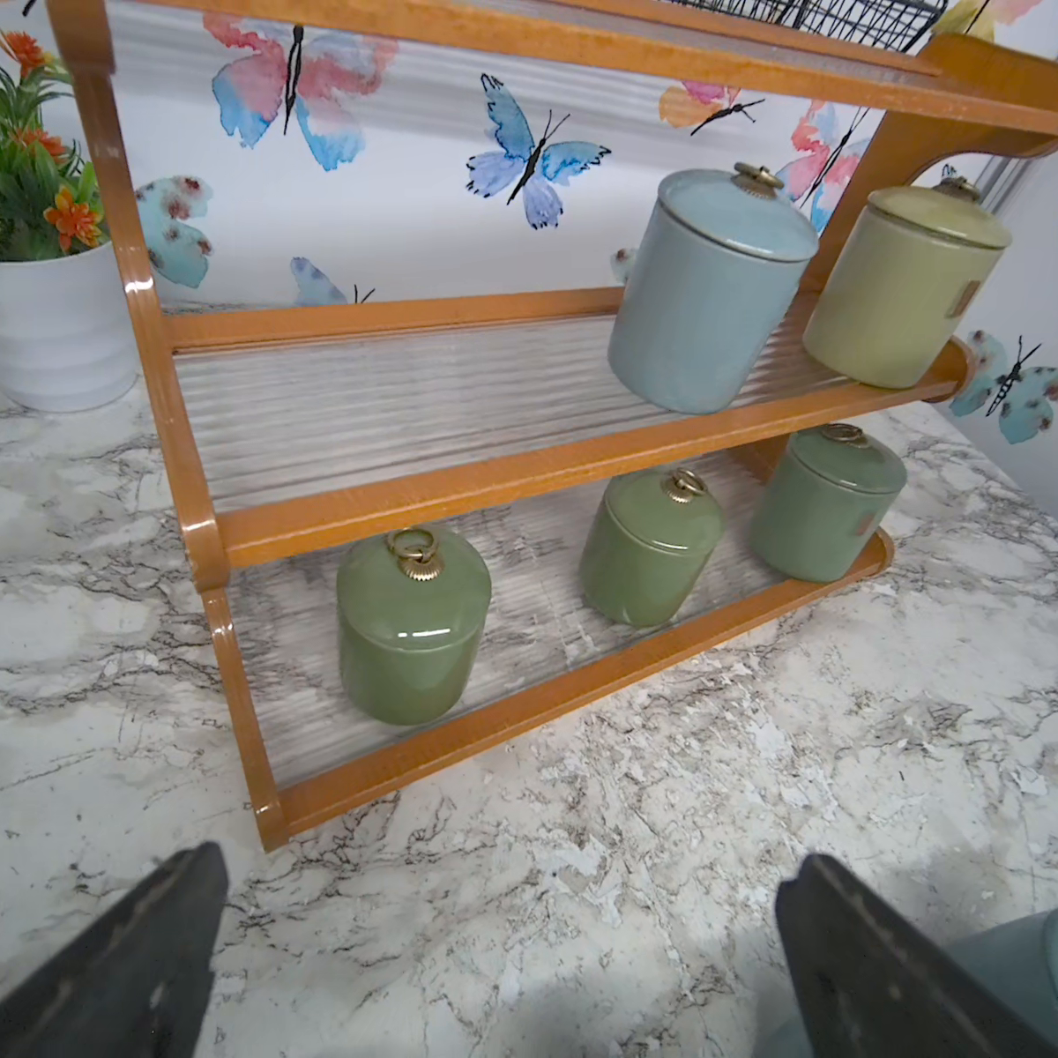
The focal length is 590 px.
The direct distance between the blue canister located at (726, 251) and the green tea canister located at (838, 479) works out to 0.197 m.
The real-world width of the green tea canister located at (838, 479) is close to 0.078 m.
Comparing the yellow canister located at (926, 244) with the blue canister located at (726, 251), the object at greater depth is the yellow canister.
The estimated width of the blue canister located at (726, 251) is 0.075 m.
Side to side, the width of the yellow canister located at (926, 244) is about 0.079 m.
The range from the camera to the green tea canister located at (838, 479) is 0.390 m.
